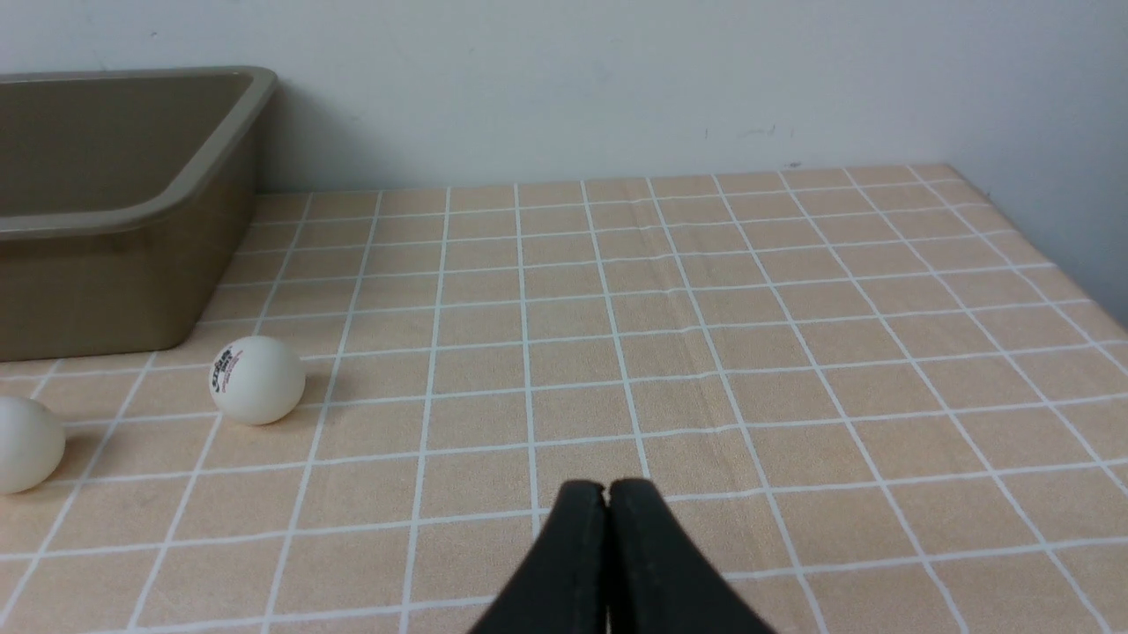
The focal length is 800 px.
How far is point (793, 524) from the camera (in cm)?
31.3
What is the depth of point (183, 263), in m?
0.40
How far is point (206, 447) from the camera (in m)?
0.36
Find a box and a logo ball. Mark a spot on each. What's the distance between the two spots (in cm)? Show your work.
Box: pixel (115, 272), depth ≈ 37.3 cm
Logo ball: pixel (257, 379), depth ≈ 34.9 cm
Offset across the image ≈ 9.0 cm
Depth offset = 37.3 - 34.9 = 2.4 cm
Total distance = √(offset across the image² + depth offset²) = √(9.0² + 2.4²) = 9.3 cm
